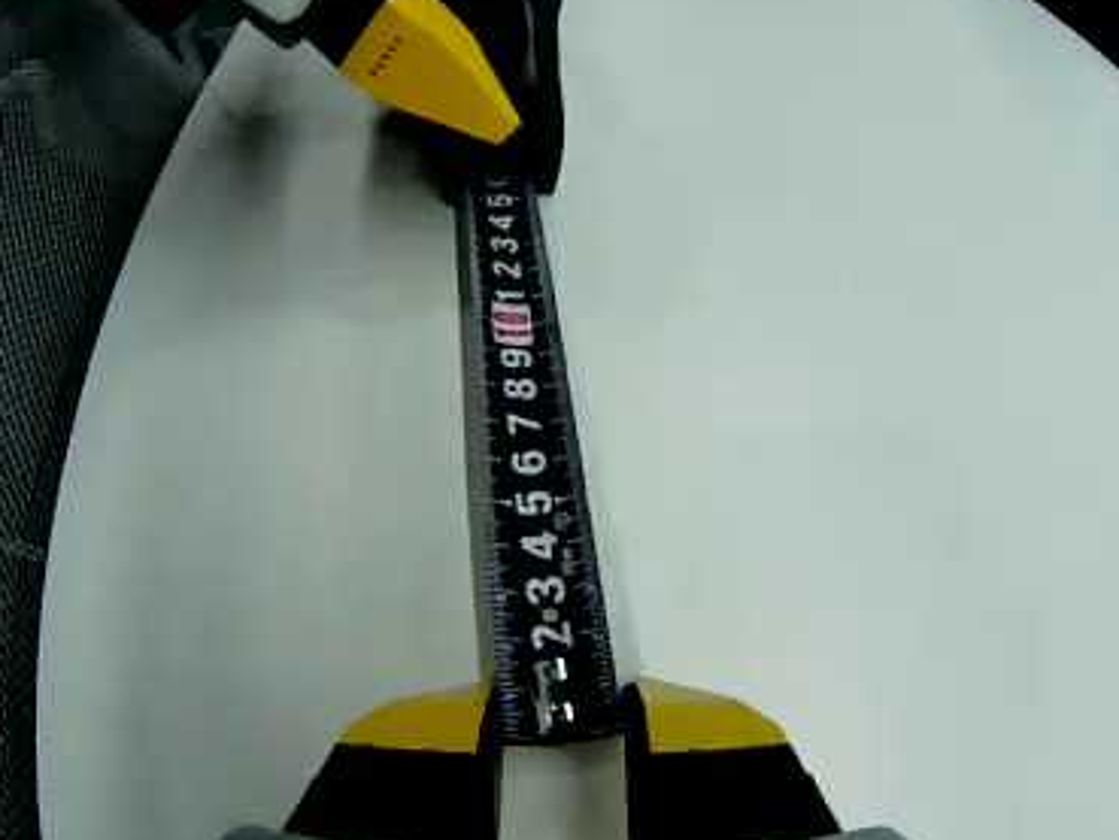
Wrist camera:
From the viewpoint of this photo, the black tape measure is twelve centimetres away.
